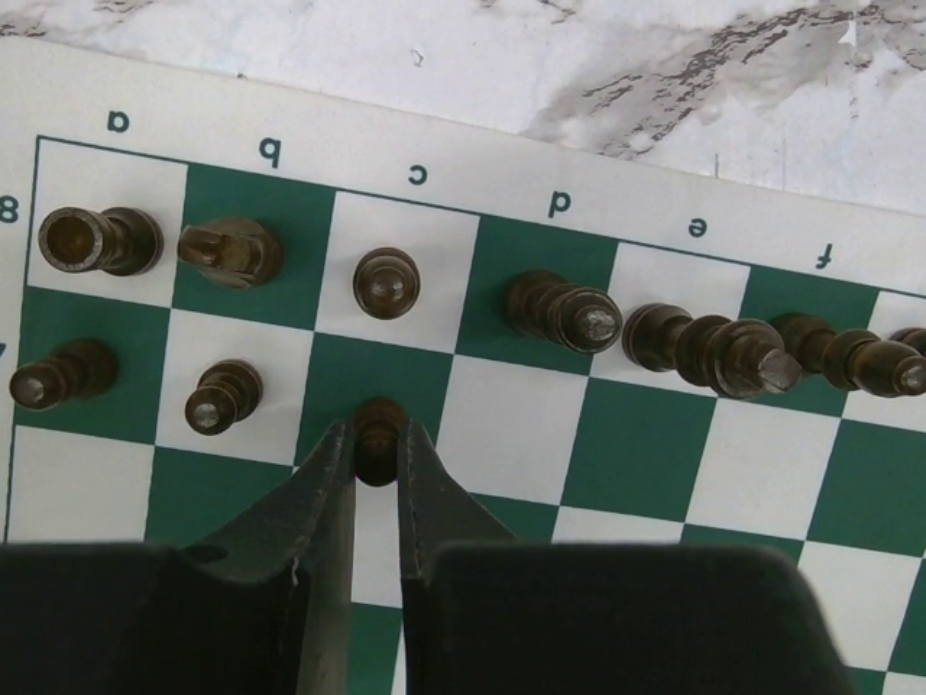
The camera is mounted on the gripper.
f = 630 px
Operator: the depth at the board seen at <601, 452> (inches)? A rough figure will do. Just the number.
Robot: 7
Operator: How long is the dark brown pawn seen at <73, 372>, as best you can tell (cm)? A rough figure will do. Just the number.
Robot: 3
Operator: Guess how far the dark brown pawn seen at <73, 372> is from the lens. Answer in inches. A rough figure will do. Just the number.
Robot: 6
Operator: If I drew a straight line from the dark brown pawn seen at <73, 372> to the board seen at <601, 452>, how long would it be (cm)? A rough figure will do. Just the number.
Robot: 14
